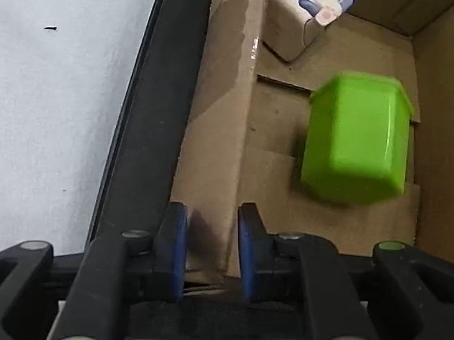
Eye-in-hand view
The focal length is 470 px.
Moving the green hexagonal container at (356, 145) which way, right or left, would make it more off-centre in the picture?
right
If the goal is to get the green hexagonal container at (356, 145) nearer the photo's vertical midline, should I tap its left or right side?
right
